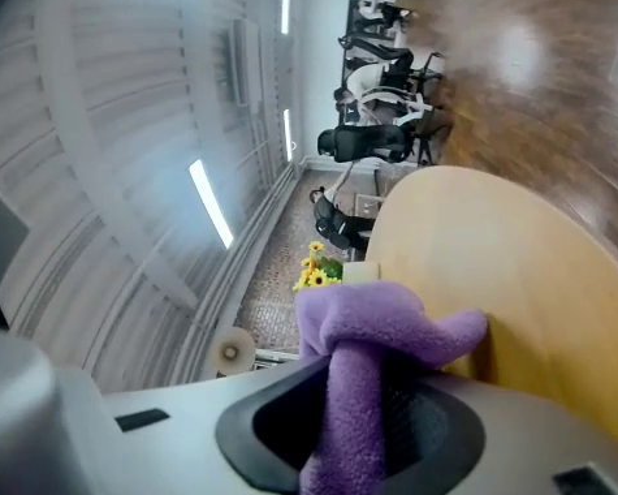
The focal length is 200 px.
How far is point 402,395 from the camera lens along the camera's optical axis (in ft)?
0.210

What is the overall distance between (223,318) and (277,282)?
1.025 metres

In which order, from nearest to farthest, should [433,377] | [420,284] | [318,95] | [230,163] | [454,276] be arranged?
[433,377] → [454,276] → [420,284] → [230,163] → [318,95]

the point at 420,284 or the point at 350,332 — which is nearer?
the point at 350,332

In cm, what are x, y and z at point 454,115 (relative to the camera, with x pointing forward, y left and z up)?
(118.3, -113.8, 114.1)

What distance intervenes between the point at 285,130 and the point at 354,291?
198.14 inches

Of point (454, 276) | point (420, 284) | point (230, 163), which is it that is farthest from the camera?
point (230, 163)

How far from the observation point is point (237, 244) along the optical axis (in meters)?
3.285

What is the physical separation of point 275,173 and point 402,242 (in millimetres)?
4863

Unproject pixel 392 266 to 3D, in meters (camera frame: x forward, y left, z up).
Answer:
(0.294, -0.133, -0.030)

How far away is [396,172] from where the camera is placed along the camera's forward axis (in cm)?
327.8

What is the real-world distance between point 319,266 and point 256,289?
9.959ft

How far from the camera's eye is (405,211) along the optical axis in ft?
0.821

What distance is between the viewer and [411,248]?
0.687ft

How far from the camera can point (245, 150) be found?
3605mm

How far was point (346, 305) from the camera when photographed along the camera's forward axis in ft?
0.290

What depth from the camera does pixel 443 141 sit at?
1.422m

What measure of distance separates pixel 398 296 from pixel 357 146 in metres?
1.840

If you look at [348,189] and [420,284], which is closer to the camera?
[420,284]

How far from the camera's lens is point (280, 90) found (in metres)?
3.874

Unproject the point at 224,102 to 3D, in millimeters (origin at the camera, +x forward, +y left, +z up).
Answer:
(2754, 1428, 2279)

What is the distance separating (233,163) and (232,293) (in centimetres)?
217.2

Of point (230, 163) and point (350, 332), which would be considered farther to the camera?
point (230, 163)
